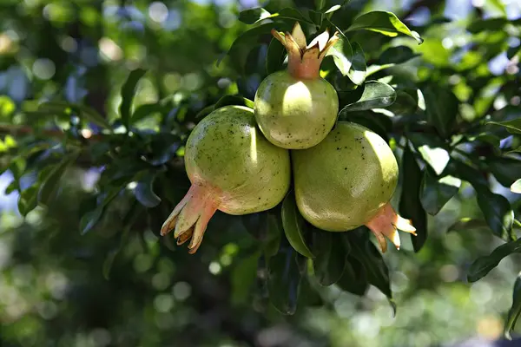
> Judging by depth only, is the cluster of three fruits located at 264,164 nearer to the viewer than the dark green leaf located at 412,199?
Yep
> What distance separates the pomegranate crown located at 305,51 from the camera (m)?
About 0.426 meters
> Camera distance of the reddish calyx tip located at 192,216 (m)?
About 0.429 meters
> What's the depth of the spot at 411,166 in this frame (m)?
About 0.560 meters
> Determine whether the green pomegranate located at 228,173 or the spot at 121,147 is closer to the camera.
The green pomegranate located at 228,173
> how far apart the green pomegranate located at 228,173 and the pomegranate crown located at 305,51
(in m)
About 0.073 meters
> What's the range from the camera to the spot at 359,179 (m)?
About 0.433 meters
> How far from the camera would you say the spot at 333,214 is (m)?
About 0.442 meters
